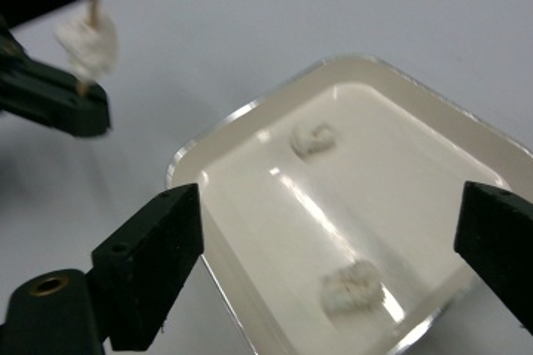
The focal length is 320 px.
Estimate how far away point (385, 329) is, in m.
0.131
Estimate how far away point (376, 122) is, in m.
0.195
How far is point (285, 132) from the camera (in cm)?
20.5
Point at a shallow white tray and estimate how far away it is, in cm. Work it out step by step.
Pixel: (354, 203)
Edge pixels: (222, 291), (487, 125)
Size in the image = √((487 - 222)² + (291 - 125)²) = 313 px
Real size ≈ 14.9 cm
Depth = focal length · real size / size in the image = 320 · 14.9 / 313 = 15.2 cm
